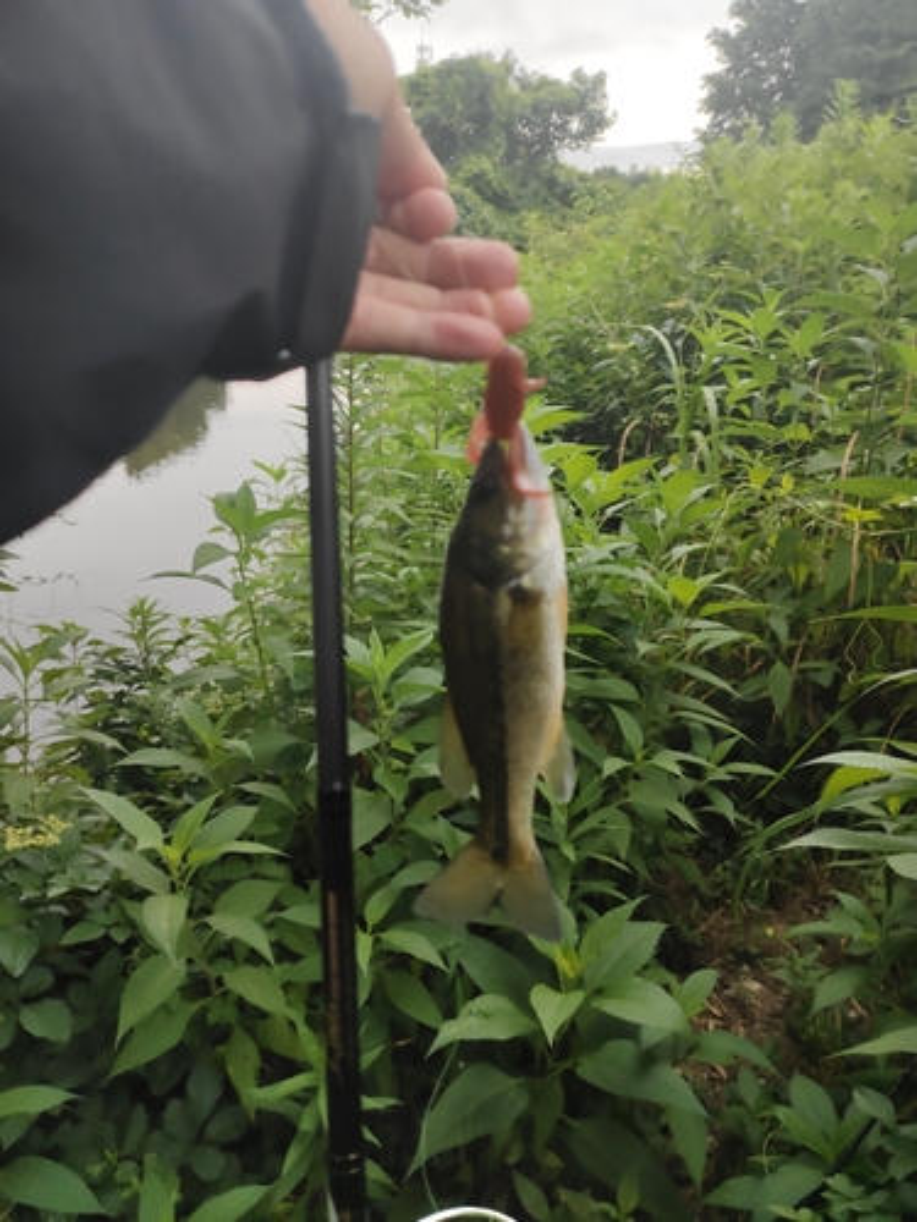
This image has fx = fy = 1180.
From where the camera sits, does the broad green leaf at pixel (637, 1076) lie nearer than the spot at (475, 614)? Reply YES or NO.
NO

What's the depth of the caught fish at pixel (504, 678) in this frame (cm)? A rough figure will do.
51 centimeters

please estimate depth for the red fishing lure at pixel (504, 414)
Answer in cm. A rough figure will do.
47 centimeters

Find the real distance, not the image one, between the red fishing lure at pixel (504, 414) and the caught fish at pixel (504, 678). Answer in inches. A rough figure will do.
5 inches

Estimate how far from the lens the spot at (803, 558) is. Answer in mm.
1135 millimeters

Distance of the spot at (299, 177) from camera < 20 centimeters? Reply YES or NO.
NO

